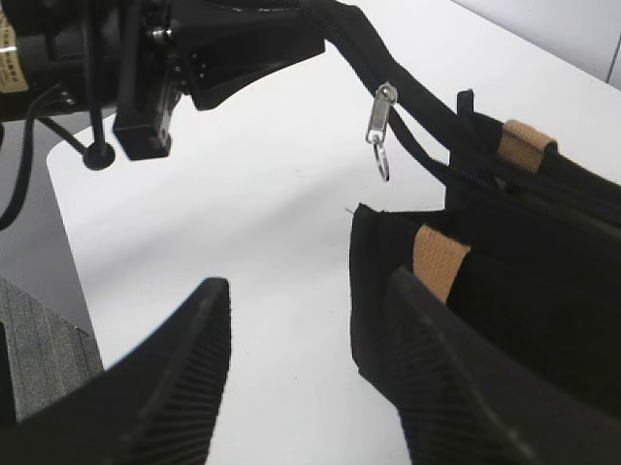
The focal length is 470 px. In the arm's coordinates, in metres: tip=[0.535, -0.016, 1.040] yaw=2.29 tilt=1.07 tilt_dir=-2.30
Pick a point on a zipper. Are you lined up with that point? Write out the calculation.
Zipper: pixel (380, 121)
Spot straight below the gripper: below the picture
Error right in the picture ~ 0.027 m
Error up in the picture ~ 0.129 m
Picture right, in the arm's axes = (cos(yaw), sin(yaw)) = (cos(2.29), sin(2.29)) = (-0.659, 0.752)
Picture up, in the arm's axes = (-sin(yaw), cos(yaw)) = (-0.752, -0.659)
Move = error right * picture right + error up * picture up = 0.027 * (-0.659, 0.752) + 0.129 * (-0.752, -0.659) = (-0.115, -0.065) m
New position = tip + move = (0.535, -0.016) + (-0.115, -0.065) = (0.420, -0.081) m
Distance to move = sqrt((-0.115)**2 + (-0.065)**2) = 0.132 m
Lined up (within 0.02 m)? 0.132 >= 0.02, so no
